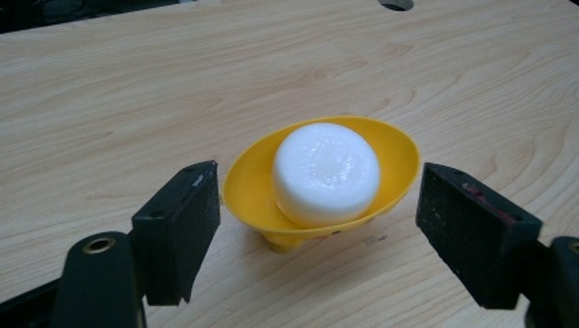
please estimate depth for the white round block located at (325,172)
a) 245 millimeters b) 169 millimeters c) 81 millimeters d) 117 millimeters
b
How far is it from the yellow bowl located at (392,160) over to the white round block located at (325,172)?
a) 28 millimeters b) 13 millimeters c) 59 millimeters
c
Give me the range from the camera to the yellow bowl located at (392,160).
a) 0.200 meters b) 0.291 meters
a
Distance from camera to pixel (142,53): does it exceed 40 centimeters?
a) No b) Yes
a
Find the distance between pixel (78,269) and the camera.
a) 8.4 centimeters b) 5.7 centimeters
b
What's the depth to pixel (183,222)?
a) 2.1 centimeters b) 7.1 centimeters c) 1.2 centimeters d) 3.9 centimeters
b
